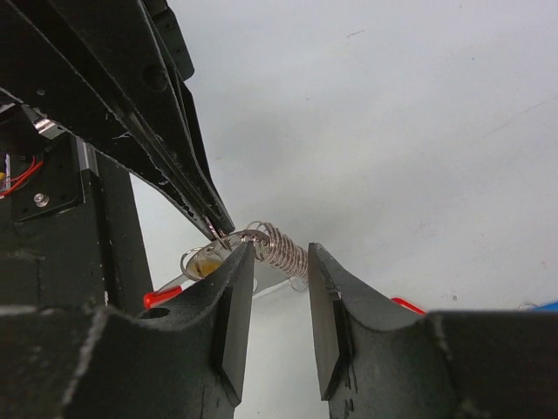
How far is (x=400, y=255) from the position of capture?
1.012 feet

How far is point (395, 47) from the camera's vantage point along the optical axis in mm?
415

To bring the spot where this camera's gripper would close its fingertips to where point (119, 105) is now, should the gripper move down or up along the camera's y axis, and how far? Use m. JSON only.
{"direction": "up", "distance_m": 0.054}

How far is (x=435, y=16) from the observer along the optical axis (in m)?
0.434

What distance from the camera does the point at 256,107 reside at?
1.280 feet

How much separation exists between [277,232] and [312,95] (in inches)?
9.72

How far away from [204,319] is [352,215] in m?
0.271

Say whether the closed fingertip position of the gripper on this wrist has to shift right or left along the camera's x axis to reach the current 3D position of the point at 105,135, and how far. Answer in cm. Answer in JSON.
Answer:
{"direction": "left", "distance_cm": 6.2}

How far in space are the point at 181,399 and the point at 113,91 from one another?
10.1 cm

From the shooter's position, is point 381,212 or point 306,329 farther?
point 381,212

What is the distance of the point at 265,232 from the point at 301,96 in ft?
0.831

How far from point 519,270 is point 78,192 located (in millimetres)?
429

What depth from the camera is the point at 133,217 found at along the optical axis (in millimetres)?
351

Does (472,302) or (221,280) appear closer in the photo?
(221,280)

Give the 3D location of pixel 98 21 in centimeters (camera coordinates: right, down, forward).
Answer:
(-5.3, -5.5, 9.6)

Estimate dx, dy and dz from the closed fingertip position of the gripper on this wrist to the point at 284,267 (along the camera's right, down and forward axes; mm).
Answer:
(2, 17, 59)

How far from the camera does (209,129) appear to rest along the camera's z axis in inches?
15.02

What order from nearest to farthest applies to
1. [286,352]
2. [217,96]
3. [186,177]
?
[186,177]
[286,352]
[217,96]

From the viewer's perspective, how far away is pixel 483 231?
31.2cm

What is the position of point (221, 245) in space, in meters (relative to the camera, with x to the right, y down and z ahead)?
(-0.030, 0.016, 0.167)

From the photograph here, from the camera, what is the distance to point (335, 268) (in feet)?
0.365

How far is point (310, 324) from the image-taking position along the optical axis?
0.952ft

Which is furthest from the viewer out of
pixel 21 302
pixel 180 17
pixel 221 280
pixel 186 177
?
pixel 180 17

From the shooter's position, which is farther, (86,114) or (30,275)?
(30,275)

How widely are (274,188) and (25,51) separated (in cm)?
26.1

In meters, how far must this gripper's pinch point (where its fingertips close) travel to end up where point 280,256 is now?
0.048

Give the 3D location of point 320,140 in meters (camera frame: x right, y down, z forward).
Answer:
(0.040, -0.077, 0.366)
